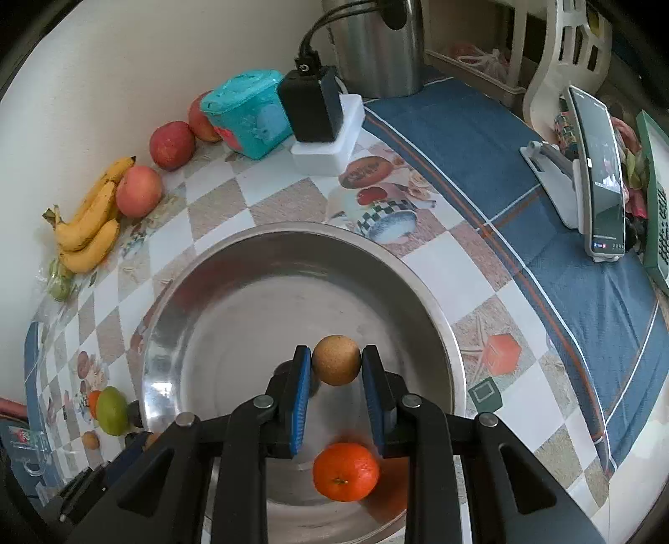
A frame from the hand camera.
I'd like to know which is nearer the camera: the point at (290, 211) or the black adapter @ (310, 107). the black adapter @ (310, 107)
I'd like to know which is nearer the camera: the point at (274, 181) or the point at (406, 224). the point at (406, 224)
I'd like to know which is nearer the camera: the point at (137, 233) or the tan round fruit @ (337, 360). the tan round fruit @ (337, 360)
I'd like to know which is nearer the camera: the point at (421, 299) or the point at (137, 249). the point at (421, 299)
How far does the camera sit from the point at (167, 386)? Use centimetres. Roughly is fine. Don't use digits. seventeen centimetres
